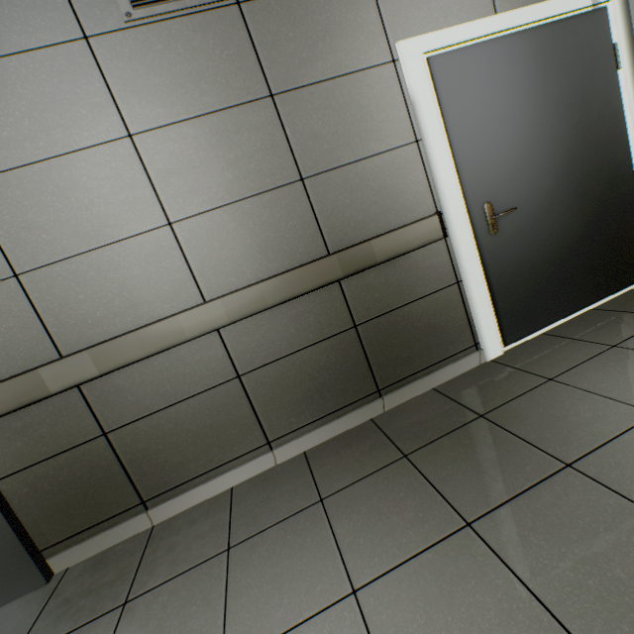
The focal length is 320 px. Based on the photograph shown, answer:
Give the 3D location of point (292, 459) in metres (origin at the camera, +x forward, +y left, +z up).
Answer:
(2.07, 0.16, -0.93)

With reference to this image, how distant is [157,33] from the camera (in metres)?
1.68

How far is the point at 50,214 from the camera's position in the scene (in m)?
1.66

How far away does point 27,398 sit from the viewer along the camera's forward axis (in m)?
1.68

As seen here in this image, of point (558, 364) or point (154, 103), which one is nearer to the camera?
point (154, 103)

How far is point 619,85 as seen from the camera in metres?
2.37

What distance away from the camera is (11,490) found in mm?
1762

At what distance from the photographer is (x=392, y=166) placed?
205 cm

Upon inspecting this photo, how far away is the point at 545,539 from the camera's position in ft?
3.57

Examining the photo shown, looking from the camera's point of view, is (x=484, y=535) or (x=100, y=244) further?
(x=100, y=244)

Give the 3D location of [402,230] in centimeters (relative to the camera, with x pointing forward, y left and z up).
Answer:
(206, -56, 56)

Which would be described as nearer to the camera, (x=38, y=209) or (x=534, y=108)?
(x=38, y=209)

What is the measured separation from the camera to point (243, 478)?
2033mm

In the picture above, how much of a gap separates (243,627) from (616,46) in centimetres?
413

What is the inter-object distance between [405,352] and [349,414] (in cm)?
58

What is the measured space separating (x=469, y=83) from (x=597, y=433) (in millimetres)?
2178

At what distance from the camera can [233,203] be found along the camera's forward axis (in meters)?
1.86

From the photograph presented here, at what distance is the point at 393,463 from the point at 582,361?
134cm

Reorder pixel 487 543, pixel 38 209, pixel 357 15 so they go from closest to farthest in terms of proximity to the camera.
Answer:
pixel 487 543
pixel 38 209
pixel 357 15

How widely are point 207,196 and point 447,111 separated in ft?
5.38

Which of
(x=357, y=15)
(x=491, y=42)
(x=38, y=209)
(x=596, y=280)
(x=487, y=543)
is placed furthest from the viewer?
(x=596, y=280)

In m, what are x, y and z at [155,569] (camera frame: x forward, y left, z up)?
(1.60, 0.82, -1.27)

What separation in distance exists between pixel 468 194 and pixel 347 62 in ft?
3.71
